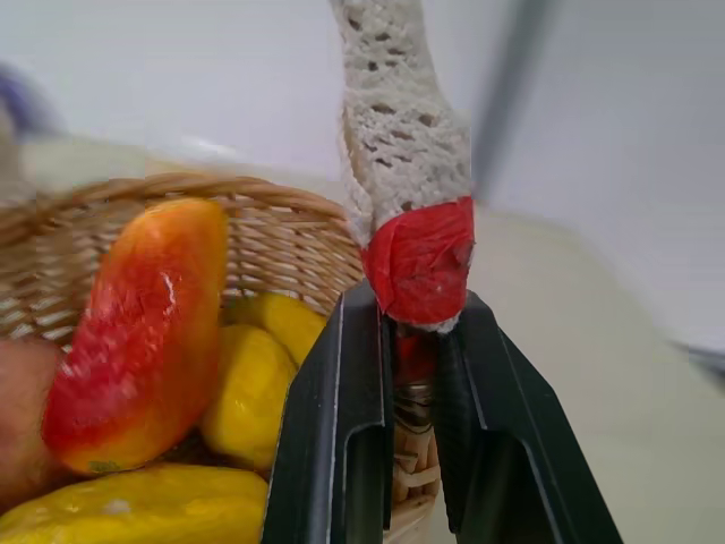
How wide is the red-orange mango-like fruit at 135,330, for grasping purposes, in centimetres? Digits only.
5.0
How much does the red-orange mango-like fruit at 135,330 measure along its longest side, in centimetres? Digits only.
10.6
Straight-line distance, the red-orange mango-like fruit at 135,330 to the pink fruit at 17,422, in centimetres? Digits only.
5.6
